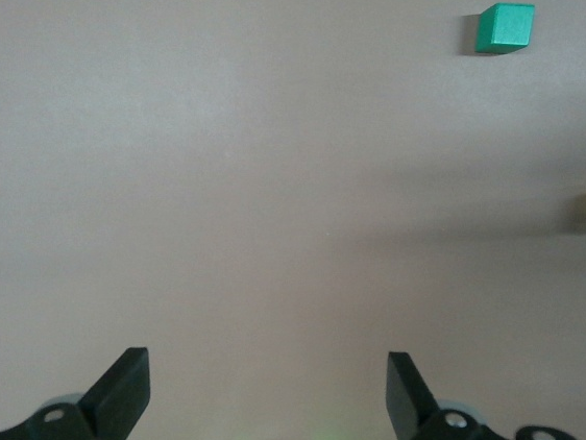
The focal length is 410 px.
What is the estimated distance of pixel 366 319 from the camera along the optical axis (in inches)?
25.51

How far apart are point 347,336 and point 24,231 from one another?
1.761 ft

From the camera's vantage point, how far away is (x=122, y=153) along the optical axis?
59.9 cm

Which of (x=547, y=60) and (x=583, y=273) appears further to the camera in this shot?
(x=583, y=273)

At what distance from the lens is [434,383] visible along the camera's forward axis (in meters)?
0.67

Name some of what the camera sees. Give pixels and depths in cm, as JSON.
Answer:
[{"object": "green cube", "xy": [504, 26], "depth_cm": 51.2}]

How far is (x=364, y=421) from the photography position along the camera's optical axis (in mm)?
688

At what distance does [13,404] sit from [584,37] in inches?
41.91

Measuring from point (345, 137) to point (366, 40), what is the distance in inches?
5.31

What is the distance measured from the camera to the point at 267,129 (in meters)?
0.59

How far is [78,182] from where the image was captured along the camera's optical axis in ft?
2.00

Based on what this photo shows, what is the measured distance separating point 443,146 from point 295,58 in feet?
0.81

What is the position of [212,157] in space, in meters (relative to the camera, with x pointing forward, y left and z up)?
(0.599, 0.119, 0.092)

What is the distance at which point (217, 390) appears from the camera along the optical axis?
0.68 metres

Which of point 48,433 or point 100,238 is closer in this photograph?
point 48,433

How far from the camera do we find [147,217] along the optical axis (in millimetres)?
619

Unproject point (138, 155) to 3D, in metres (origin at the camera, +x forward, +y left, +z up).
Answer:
(0.600, 0.230, 0.095)

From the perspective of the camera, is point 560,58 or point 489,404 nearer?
point 560,58
